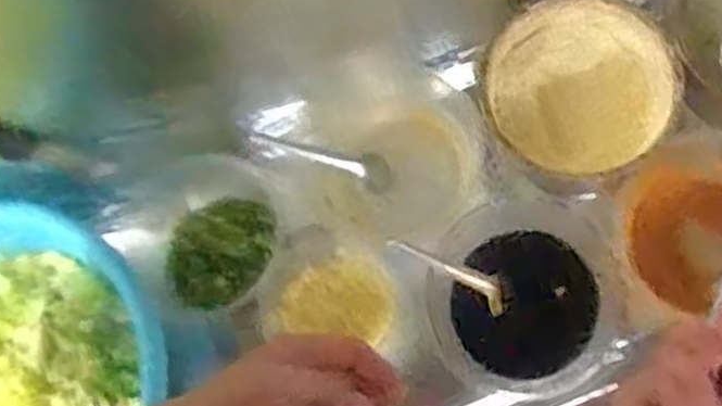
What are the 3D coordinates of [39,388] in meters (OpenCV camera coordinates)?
(-0.267, 0.156, 0.811)

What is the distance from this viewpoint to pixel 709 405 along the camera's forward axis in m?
0.46

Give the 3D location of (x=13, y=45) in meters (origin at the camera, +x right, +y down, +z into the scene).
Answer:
(-0.241, -0.113, 0.663)

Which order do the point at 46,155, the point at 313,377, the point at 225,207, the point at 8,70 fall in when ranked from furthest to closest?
the point at 225,207 > the point at 46,155 > the point at 8,70 > the point at 313,377

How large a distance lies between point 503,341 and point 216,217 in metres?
0.30

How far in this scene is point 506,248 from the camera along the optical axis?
2.586ft

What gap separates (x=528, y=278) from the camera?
0.78m

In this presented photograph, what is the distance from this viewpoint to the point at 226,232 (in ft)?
2.81

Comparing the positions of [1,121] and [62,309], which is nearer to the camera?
[1,121]

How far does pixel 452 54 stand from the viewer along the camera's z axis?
82.7 cm

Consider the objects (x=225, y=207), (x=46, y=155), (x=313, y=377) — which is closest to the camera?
(x=313, y=377)

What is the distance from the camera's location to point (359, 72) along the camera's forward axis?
80.1 centimetres

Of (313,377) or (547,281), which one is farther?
(547,281)

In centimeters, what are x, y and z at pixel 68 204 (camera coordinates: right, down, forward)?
(-26.2, 0.0, 86.0)

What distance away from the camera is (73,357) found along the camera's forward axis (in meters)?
0.81

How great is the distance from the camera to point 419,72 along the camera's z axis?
0.81m

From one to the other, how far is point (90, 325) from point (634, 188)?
1.615 feet

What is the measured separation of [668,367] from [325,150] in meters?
0.42

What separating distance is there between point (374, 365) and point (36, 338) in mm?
349

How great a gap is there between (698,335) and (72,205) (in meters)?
0.59

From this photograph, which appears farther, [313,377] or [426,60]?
[426,60]

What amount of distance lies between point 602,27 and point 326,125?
273 mm

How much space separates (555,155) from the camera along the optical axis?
0.79 m
